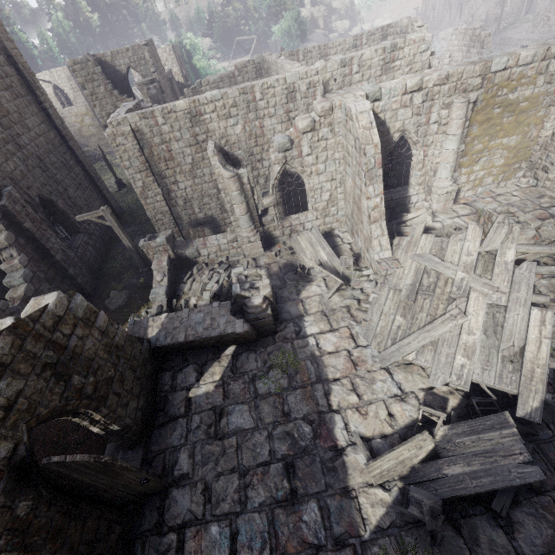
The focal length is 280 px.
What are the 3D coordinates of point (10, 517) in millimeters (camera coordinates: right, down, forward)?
(-4561, 4101, 4746)

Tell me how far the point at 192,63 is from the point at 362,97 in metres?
51.5

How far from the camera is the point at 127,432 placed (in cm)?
813

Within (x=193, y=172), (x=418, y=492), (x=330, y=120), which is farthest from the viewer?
(x=193, y=172)

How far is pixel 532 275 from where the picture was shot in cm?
840

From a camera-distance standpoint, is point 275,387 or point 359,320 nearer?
point 275,387

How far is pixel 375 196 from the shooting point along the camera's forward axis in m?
10.7

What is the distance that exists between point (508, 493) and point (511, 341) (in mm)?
3715

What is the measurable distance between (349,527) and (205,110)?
661 inches

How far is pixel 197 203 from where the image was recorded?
16734 millimetres

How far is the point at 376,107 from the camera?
37.4 feet

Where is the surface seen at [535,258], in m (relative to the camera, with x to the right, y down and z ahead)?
(10.28, -0.74, 11.06)

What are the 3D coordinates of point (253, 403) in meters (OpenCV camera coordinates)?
(-0.78, 4.11, 9.03)

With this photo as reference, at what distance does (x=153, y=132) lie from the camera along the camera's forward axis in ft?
45.9

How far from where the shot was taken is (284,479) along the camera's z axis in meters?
7.39

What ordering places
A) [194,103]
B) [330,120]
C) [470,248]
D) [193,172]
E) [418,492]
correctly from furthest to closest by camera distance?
[193,172] > [194,103] > [330,120] > [470,248] > [418,492]

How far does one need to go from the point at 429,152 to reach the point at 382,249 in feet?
19.1

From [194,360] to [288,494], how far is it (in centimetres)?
552

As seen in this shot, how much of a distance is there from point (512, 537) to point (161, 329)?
11.3 metres

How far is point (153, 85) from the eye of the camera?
22859 millimetres

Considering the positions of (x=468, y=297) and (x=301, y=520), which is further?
(x=468, y=297)

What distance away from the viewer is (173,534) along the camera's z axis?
7027 mm

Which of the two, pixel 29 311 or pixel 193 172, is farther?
pixel 193 172
